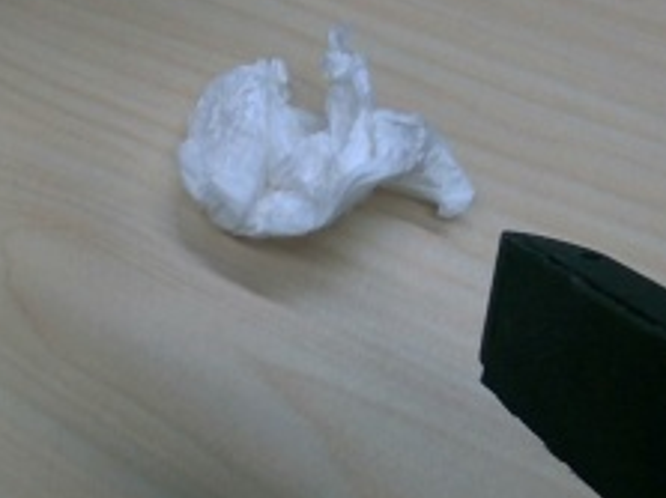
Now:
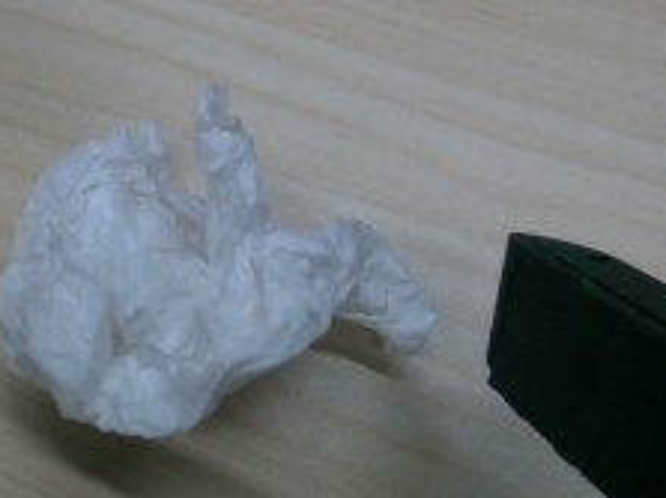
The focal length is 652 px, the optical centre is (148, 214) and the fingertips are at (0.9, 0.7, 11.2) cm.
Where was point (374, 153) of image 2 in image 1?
[431, 98]
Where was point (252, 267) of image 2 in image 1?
[366, 128]
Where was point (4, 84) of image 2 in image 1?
[163, 35]
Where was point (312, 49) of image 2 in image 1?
[386, 28]
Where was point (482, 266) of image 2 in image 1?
[505, 177]
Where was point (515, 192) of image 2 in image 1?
[530, 130]
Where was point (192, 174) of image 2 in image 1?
[304, 97]
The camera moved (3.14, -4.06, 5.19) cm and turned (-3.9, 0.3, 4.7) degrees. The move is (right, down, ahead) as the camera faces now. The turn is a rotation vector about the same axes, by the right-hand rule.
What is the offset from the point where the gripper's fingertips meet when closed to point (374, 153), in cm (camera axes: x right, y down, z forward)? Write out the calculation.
Match in image 1: (431, 98)
Lens distortion: small
Without the rotation = (431, 98) rotated by (3.9, -0.3, -4.7) degrees = (419, 29)
Parallax in y = 29 - 153 = -124 px
Pixels from centre = 29 - 214 = -185 px
Depth = (focal length * move down - pixels from centre * move ahead) / parallax = (652 * (-4.06) - (-185) * 5.19) / (-124) = (-2647.12 - (-960.15)) / (-124) = -1686.97 / (-124) = 13.6 cm
Right of the camera = (x - centre x) * depth / focal length = (374 - 148) * 13.6 / 652 = 4.7 cm
Down from the camera = (y - centre y) * depth / focal length = (153 - 214) * 13.6 / 652 = -1.3 cm
Offset = (right, down, depth) - fingertips = (4.7, -1.3, 13.6) - (0.9, 0.7, 11.2) = (3.8, -2.0, 2.4) cm
If I closed now, would that point be between the fingertips? no
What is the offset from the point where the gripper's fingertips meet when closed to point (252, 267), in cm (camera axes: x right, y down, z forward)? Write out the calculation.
Match in image 1: (366, 128)
Lens distortion: small
Without the rotation = (366, 128) rotated by (3.9, -0.3, -4.7) degrees = (355, 65)
Parallax in y = 65 - 267 = -202 px
Pixels from centre = 65 - 214 = -149 px
Depth = (focal length * move down - pixels from centre * move ahead) / parallax = (652 * (-4.06) - (-149) * 5.19) / (-202) = (-2647.12 - (-773.31)) / (-202) = -1873.81 / (-202) = 9.3 cm
Right of the camera = (x - centre x) * depth / focal length = (252 - 148) * 9.3 / 652 = 1.5 cm
Down from the camera = (y - centre y) * depth / focal length = (267 - 214) * 9.3 / 652 = 0.8 cm
Offset = (right, down, depth) - fingertips = (1.5, 0.8, 9.3) - (0.9, 0.7, 11.2) = (0.6, 0.1, -1.9) cm
If I closed now, would that point be between the fingertips? yes
